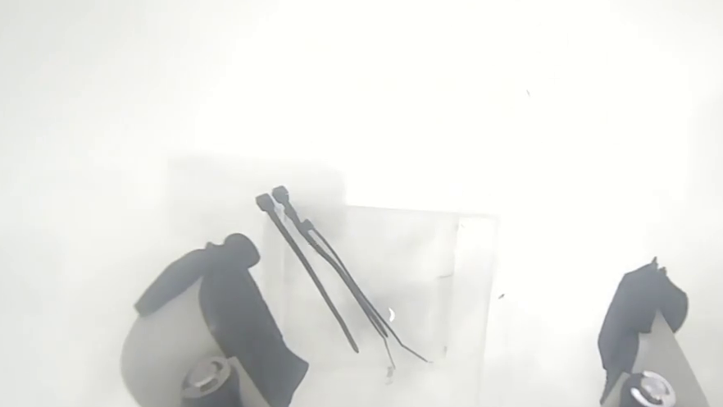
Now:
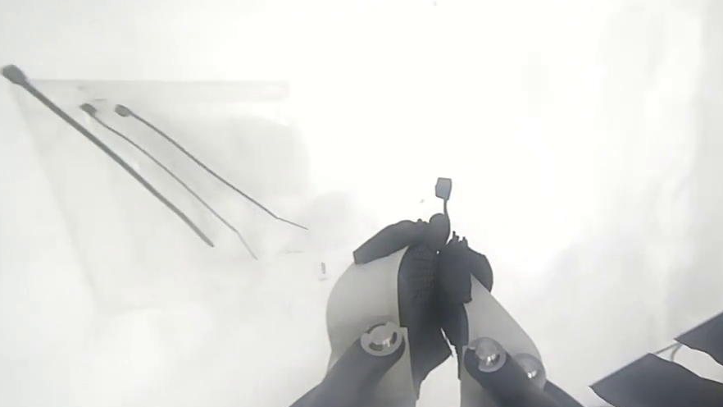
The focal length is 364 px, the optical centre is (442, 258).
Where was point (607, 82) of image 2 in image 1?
[703, 165]
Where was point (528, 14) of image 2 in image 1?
[623, 98]
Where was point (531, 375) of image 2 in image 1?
moved
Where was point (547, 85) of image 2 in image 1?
[640, 169]
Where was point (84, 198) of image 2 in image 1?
hidden
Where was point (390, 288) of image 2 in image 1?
out of view
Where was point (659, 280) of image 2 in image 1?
out of view
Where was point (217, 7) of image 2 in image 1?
[309, 100]
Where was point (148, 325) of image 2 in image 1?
out of view
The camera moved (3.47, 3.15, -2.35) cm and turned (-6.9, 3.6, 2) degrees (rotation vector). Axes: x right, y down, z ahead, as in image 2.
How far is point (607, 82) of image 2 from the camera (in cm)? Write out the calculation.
In image 1: (703, 165)
Lens distortion: small
Without the rotation = (703, 165) rotated by (6.9, -3.6, -2) degrees = (675, 113)
Disparity in x = 675 - 607 = 68 px
Pixels from centre = 675 - 442 = 233 px
Depth = (focal length * move right - pixels from centre * move ahead) / disparity = (364 * 3.47 - 233 * (-2.35)) / 68 = (1263.08 - (-547.55)) / 68 = 1810.63 / 68 = 26.6 cm
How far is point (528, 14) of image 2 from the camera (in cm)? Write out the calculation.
In image 1: (623, 98)
Lens distortion: small
Without the rotation = (623, 98) rotated by (6.9, -3.6, -2) degrees = (599, 42)
Disparity in x = 599 - 528 = 71 px
Pixels from centre = 599 - 442 = 157 px
Depth = (focal length * move right - pixels from centre * move ahead) / disparity = (364 * 3.47 - 157 * (-2.35)) / 71 = (1263.08 - (-368.95)) / 71 = 1632.03 / 71 = 23.0 cm
